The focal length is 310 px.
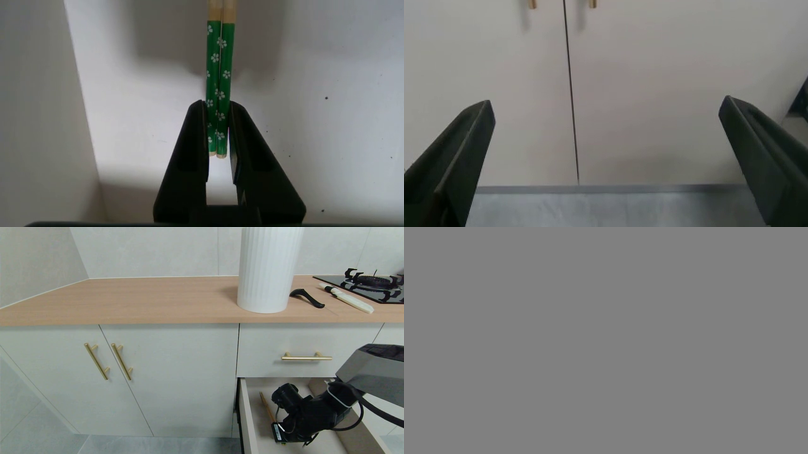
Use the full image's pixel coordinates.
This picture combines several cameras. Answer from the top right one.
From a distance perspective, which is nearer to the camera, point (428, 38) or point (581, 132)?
point (428, 38)

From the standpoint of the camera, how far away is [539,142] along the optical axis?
1.956 feet

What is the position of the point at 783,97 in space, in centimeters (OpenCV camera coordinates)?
(30.8, -2.8, 55.7)

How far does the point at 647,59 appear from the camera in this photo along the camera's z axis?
1.603 feet

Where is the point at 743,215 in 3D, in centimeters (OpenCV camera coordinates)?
(33.2, 25.0, 76.1)

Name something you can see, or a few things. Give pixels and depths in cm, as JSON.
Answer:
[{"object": "white cupboard doors", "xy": [663, 61], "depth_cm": 49.2}]

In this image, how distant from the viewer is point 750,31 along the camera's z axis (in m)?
0.47

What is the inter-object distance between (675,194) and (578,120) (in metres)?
0.39

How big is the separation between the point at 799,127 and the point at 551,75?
0.46 m

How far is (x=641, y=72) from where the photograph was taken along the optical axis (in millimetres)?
503

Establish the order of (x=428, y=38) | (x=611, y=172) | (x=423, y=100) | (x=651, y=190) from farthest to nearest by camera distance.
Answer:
(x=651, y=190), (x=611, y=172), (x=423, y=100), (x=428, y=38)

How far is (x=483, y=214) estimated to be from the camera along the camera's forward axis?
2.385 ft

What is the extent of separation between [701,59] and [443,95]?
1.410ft

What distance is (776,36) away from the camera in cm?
47.7

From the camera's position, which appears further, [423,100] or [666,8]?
[423,100]

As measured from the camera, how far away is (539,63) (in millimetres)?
478

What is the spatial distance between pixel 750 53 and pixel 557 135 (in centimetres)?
35.7

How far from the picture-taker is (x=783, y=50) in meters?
0.49
